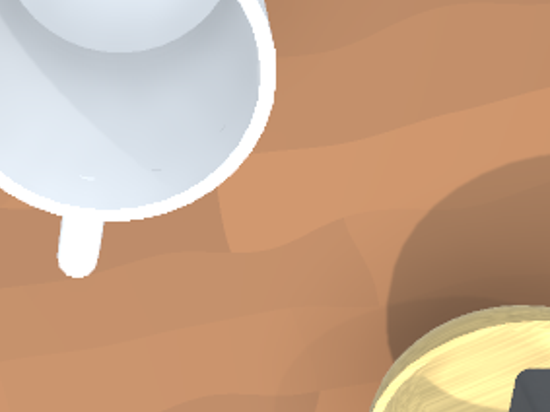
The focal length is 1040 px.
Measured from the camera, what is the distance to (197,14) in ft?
0.935

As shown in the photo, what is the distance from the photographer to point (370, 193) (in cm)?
32.8

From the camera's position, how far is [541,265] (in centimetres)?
34.8

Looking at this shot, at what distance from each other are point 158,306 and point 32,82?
114mm

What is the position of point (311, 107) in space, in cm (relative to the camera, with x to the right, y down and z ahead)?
(1.1, -2.9, 30.9)

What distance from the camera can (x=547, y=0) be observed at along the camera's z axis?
0.297m

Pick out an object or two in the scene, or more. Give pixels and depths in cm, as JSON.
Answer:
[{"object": "bowl", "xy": [469, 409], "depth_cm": 37.6}, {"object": "mug", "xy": [107, 30], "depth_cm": 28.5}]

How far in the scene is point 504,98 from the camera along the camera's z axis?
31.3 centimetres

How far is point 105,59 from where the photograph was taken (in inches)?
11.21

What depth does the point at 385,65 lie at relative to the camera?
11.96 inches

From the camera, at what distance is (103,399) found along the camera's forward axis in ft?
1.205

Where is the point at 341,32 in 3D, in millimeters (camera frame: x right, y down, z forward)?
(18, -49, 297)
